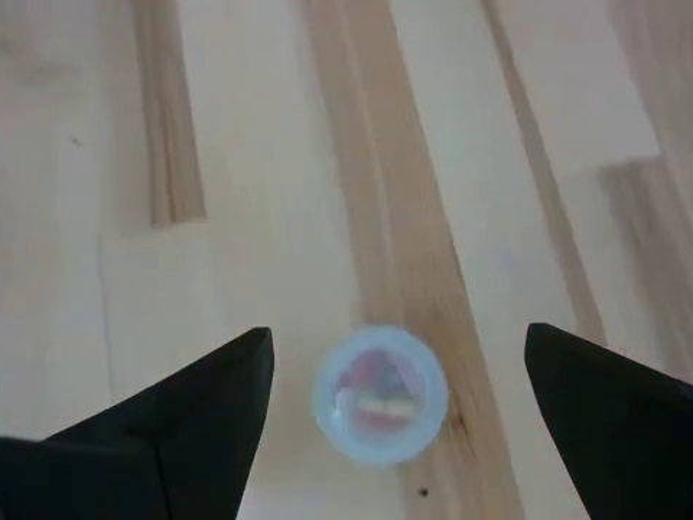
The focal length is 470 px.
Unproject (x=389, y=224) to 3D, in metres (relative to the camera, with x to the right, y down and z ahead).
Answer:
(0.016, -0.013, 0.178)

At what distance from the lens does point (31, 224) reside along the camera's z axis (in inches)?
7.43

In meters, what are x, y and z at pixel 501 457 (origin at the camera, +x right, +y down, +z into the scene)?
(0.052, 0.067, 0.156)

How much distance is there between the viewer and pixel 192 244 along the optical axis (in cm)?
18.1

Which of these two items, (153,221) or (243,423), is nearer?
(243,423)

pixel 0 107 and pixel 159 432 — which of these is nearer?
pixel 159 432

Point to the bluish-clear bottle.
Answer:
[378,393]

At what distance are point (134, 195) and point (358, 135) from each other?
0.093 metres

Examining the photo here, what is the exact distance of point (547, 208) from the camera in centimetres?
17.4

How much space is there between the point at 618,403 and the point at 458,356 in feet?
0.306

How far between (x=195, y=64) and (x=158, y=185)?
5.6 centimetres

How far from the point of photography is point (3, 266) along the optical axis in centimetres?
18.5

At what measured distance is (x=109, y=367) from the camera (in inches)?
6.79

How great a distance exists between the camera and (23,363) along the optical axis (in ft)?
0.575

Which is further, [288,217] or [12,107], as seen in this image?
[12,107]

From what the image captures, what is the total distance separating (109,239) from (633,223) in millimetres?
200

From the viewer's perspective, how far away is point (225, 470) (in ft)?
0.260

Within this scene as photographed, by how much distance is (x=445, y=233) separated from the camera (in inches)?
6.89
